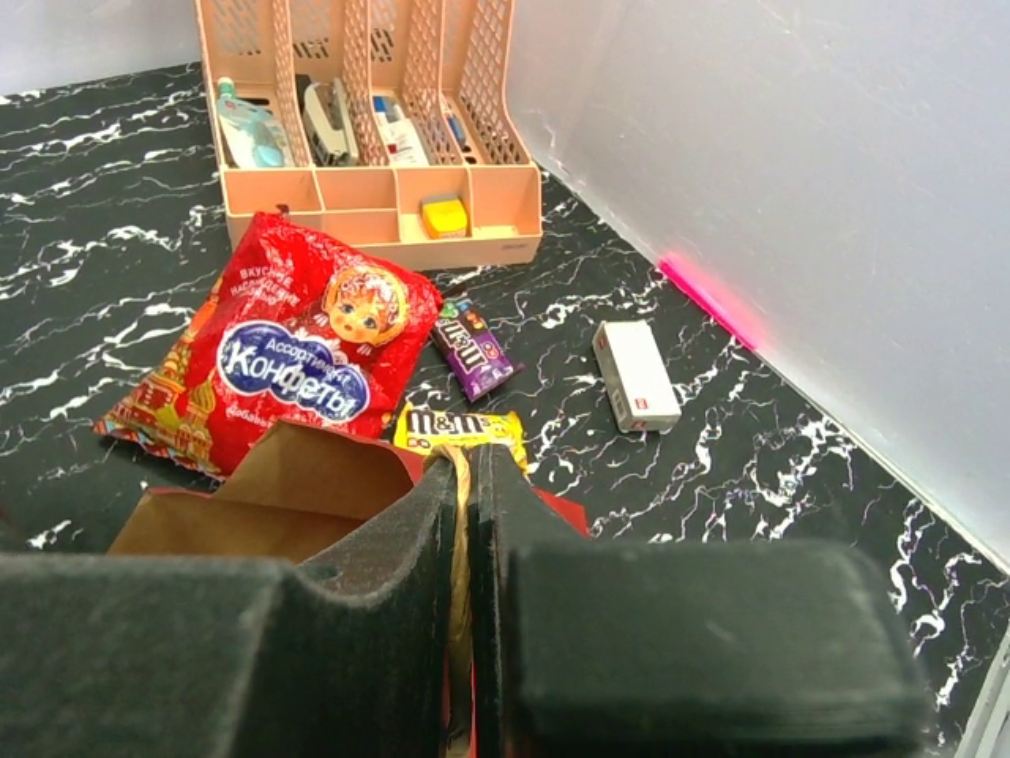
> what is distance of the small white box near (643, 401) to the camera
I'd say 601 mm.
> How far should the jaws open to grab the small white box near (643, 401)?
61 mm
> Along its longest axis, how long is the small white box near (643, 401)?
Approximately 120 mm.
